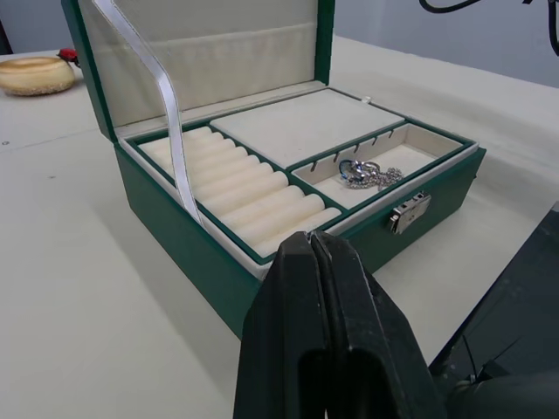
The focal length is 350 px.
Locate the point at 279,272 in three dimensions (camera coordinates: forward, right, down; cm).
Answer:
(7.3, 0.0, 1.3)

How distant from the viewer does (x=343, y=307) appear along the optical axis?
0.202 feet

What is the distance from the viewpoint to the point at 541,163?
0.369 m

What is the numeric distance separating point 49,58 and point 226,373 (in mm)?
513

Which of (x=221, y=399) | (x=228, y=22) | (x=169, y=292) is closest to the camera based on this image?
(x=221, y=399)

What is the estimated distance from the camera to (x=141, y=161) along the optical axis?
0.711ft

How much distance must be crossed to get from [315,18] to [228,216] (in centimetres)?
24.8

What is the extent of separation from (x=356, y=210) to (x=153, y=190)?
0.122m

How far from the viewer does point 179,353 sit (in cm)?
18.4

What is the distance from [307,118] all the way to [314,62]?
101 mm

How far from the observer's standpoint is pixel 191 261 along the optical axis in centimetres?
20.6

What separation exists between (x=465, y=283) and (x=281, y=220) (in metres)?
0.137

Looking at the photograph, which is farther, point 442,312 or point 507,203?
point 507,203

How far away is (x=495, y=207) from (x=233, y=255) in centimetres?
25.7

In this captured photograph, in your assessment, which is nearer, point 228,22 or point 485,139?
point 228,22

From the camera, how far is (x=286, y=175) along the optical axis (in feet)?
0.734

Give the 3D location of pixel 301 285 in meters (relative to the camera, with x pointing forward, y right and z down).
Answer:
(0.068, 0.004, 0.015)

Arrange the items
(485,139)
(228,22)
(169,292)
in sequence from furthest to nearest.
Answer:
(485,139) > (228,22) > (169,292)

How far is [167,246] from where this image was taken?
0.235 m

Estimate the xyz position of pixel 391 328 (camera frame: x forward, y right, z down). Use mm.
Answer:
(62, 20, 22)

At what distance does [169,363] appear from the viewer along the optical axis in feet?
0.591

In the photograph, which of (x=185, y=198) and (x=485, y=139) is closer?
(x=185, y=198)

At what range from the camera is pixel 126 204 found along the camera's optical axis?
285 millimetres
